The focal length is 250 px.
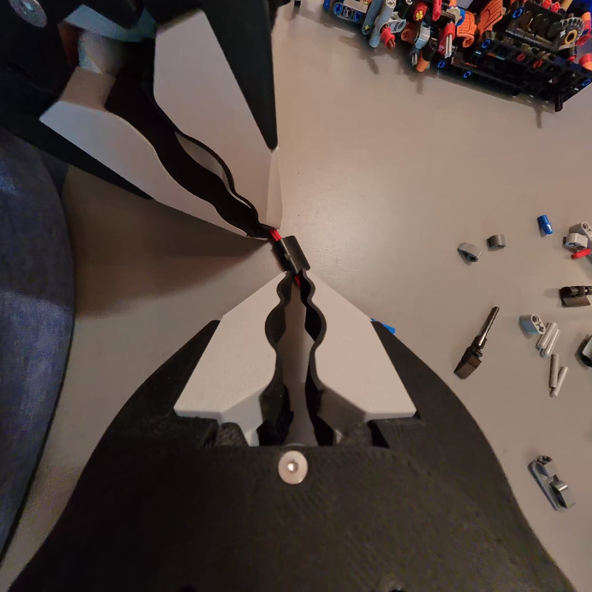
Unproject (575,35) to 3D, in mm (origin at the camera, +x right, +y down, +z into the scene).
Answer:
(212, -197, 188)

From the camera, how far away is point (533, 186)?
0.672 ft

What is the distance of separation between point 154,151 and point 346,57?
0.189 metres

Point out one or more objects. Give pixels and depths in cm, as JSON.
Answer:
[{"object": "red axle", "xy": [274, 235], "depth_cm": 15.4}, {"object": "table", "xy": [384, 192], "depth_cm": 17.9}, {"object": "black connector", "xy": [293, 253], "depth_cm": 15.5}]

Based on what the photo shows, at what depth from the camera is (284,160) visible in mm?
169

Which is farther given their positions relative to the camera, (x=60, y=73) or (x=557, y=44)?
(x=557, y=44)

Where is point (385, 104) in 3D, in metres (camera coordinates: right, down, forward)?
(0.069, -0.147, 0.191)

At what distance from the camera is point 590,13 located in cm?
23.0

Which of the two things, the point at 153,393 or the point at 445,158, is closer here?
the point at 153,393

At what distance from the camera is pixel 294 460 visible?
0.170 ft

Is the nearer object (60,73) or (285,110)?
(60,73)

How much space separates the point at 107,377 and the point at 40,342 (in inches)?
1.30

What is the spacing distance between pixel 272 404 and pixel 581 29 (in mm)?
371

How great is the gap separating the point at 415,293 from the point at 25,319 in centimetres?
21.4

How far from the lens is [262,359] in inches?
3.07

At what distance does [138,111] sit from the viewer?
0.081 meters

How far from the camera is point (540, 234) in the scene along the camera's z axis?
19.9cm

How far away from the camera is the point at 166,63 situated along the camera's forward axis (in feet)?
0.213
